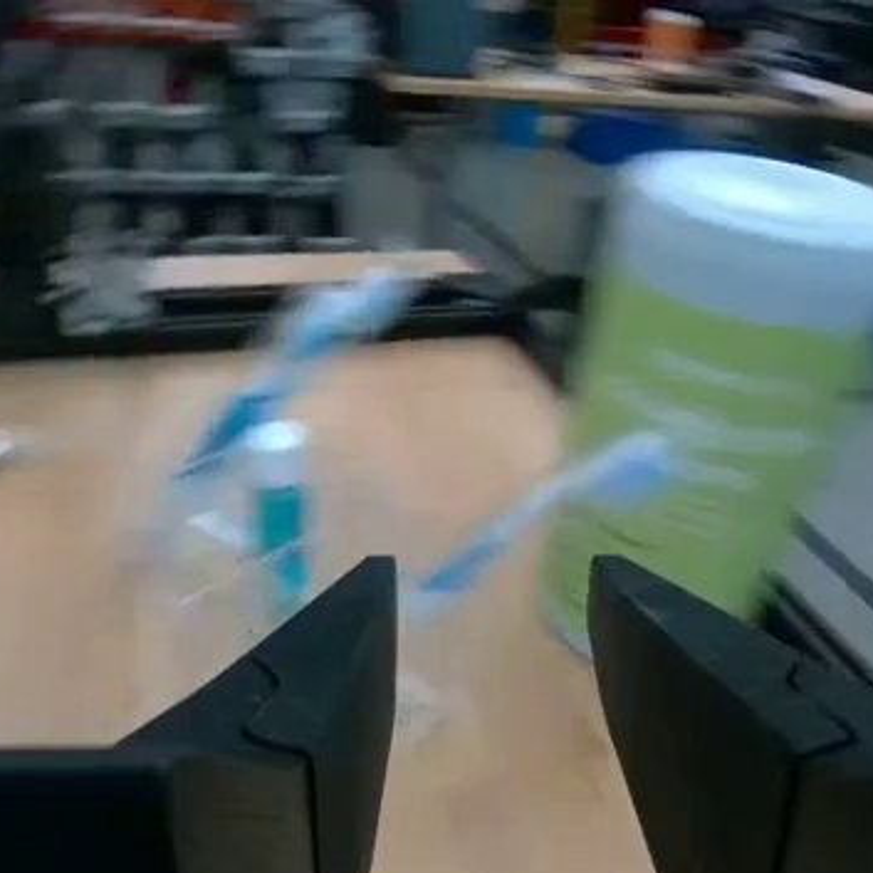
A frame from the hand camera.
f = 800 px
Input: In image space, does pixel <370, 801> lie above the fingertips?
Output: No.
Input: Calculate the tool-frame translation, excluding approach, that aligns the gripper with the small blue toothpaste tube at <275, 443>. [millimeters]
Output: Go 69 mm left and 58 mm down.
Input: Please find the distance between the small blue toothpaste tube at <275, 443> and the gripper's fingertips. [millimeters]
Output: The gap is 231 mm.
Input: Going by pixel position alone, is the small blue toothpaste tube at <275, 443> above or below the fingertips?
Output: The small blue toothpaste tube at <275, 443> appears above the fingertips in the image.
